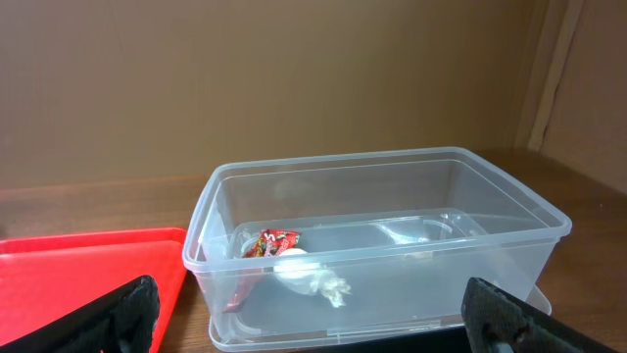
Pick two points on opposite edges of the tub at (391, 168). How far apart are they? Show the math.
True size ≈ 29.5 cm
Edge pixels: (184, 261), (569, 233)
Size in pixels = √((569 − 184)² + (261 − 233)²) = 386 px
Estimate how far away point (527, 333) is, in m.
0.068
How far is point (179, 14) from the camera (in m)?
0.495
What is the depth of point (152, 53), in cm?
51.4
